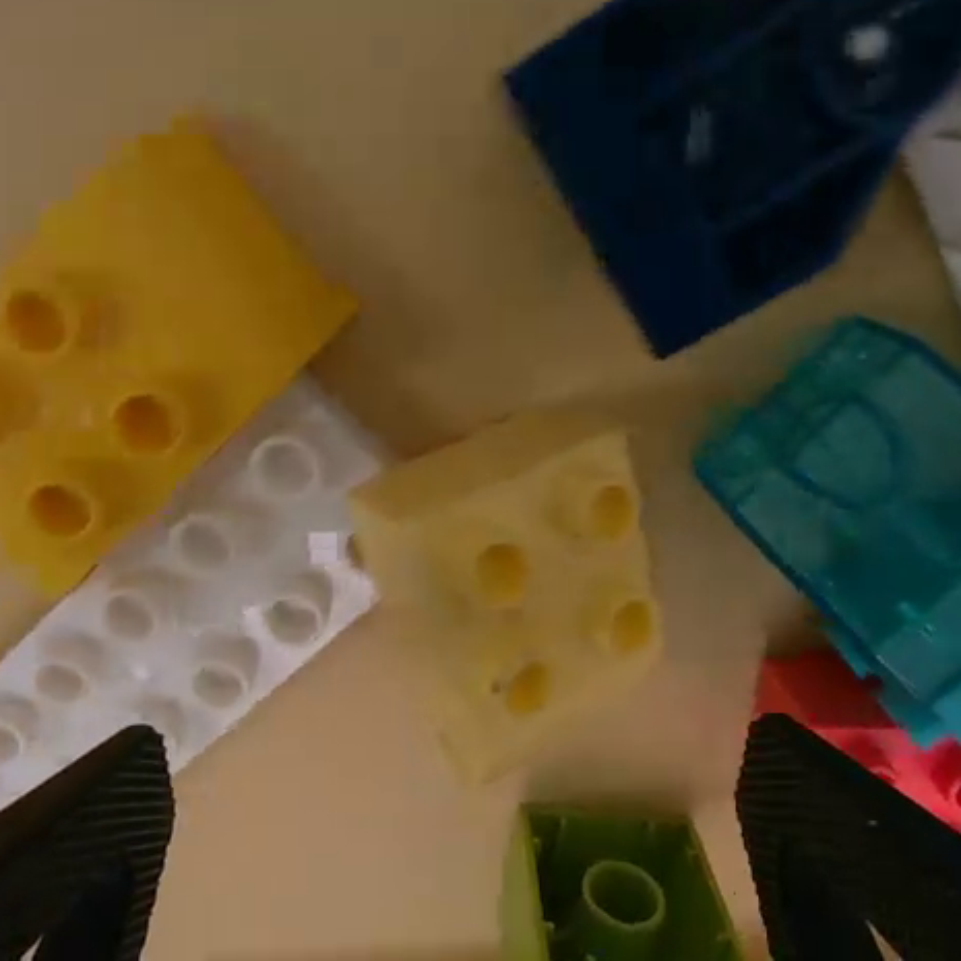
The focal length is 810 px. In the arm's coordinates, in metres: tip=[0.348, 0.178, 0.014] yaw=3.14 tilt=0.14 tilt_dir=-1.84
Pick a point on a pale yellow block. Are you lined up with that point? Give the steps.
Pale yellow block: pixel (503, 592)
Going straight down, the gripper lands at: (454, 706)
Error right in the image ≈ 0.007 m
Error up in the image ≈ 0.015 m
Image right, in the arm's axes = (cos(yaw), sin(yaw)) = (cos(3.14), sin(3.14)) = (-1.000, 0.002)
Image up, in the arm's axes = (-sin(yaw), cos(yaw)) = (-0.002, -1.000)
Move = error right · image right + error up · image up = 0.007 · (-1.000, 0.002) + 0.015 · (-0.002, -1.000) = (-0.007, -0.015) m
Target = tip + move = (0.348, 0.178) + (-0.007, -0.015) = (0.341, 0.163) m
Length of the move = √((-0.007)² + (-0.015)²) = 0.017 m
Lined up (within 0.02 m)? 0.017 < 0.02, so yes
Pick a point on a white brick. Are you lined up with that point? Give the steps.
White brick: pixel (170, 612)
Going straight down, the gripper lands at: (454, 706)
Error right in the image ≈ -0.042 m
Error up in the image ≈ 0.005 m
Image right, in the arm's axes = (cos(yaw), sin(yaw)) = (cos(3.14), sin(3.14)) = (-1.000, 0.002)
Image up, in the arm's axes = (-sin(yaw), cos(yaw)) = (-0.002, -1.000)
Move = error right · image right + error up · image up = -0.042 · (-1.000, 0.002) + 0.005 · (-0.002, -1.000) = (0.042, -0.005) m
Target = tip + move = (0.348, 0.178) + (0.042, -0.005) = (0.390, 0.173) m
Length of the move = √(0.042² + (-0.005)²) = 0.042 m
Lined up (within 0.02 m)? 0.042 ≥ 0.02, so no
